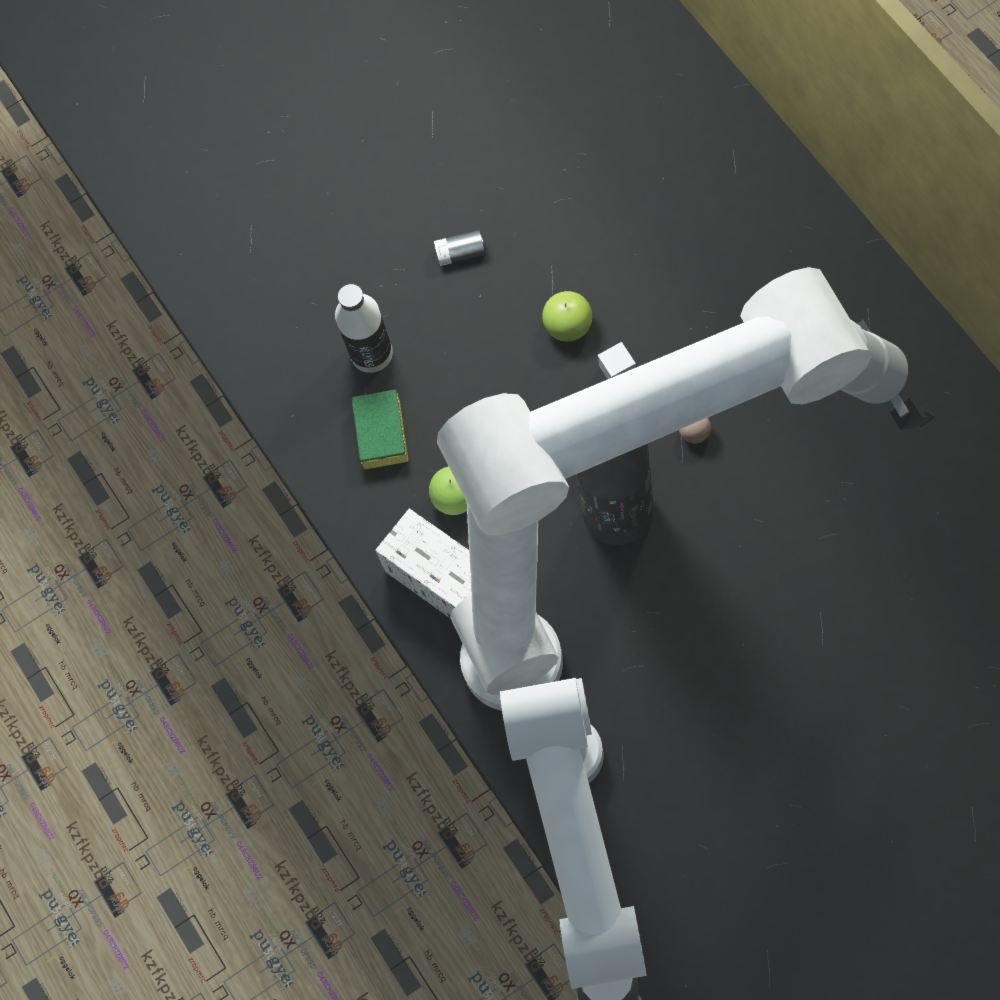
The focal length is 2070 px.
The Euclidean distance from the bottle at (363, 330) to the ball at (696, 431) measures 43 cm.
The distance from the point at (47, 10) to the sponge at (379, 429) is 84 cm.
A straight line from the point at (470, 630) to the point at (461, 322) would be 48 cm long.
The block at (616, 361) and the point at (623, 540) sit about 23 cm from each other.
